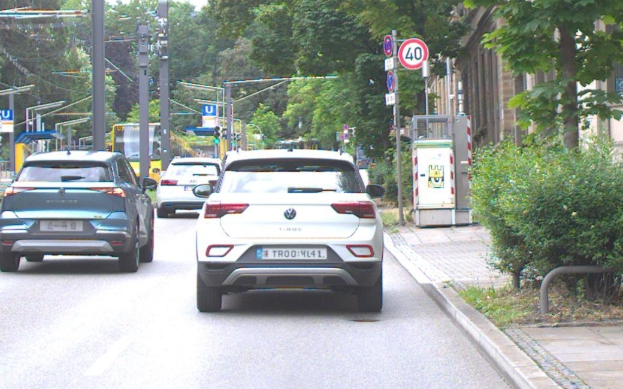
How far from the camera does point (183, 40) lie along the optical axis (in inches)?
2935

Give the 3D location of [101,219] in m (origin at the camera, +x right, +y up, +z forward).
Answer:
(-2.57, -0.31, 25.19)

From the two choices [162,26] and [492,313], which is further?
[162,26]

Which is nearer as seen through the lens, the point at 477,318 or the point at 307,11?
the point at 477,318

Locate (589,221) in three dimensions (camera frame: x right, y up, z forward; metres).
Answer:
(2.13, -0.21, 15.72)

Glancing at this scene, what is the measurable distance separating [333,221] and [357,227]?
232 mm

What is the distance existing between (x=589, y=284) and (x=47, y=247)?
10200mm

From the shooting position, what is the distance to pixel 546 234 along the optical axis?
16044 mm

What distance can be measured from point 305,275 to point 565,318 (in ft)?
10.8

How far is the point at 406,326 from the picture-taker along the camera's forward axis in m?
18.1

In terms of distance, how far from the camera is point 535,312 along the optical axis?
16.5 meters

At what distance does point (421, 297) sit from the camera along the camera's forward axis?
2140 cm

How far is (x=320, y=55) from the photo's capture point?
219ft

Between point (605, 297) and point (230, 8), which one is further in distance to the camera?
point (230, 8)

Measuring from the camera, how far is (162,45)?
255 feet

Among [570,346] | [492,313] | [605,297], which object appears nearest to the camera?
[570,346]

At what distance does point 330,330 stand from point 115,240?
7.93 m

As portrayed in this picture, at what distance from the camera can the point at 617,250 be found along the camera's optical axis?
15.8 m

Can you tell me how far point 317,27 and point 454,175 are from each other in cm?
1968

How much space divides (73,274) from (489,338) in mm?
10299

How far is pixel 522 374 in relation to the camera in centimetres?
1337

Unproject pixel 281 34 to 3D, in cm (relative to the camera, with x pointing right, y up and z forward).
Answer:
(-89, 467, 6022)

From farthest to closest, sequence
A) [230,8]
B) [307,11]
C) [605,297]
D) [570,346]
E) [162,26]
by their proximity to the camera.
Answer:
1. [162,26]
2. [230,8]
3. [307,11]
4. [605,297]
5. [570,346]
